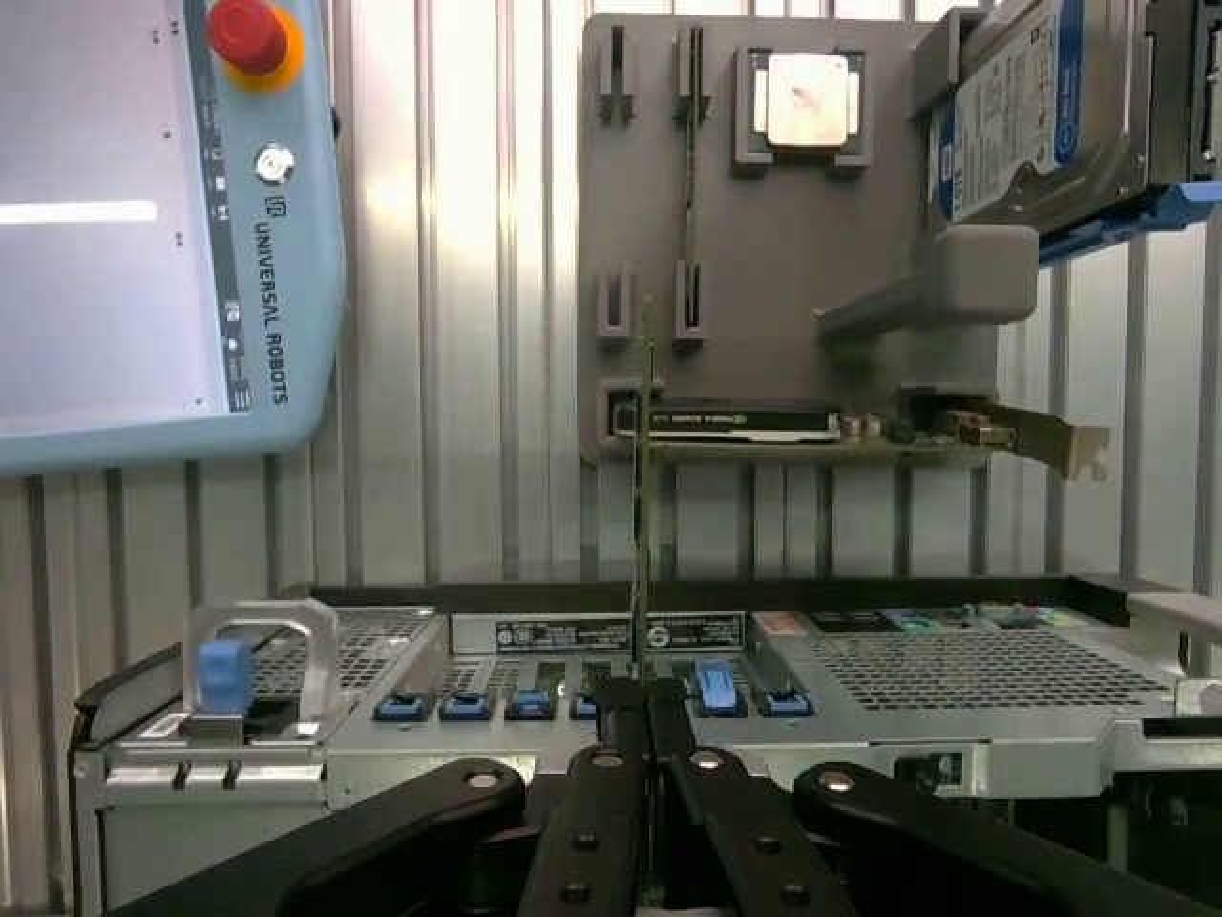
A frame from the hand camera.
Looking at this photo, what's the depth of the grey holder at (308,616)?
24.5 centimetres.
Looking at this photo, what's the depth of the square silver processor chip?
35.0 centimetres.
5 centimetres wide hole, the square silver processor chip pass or not
Yes.
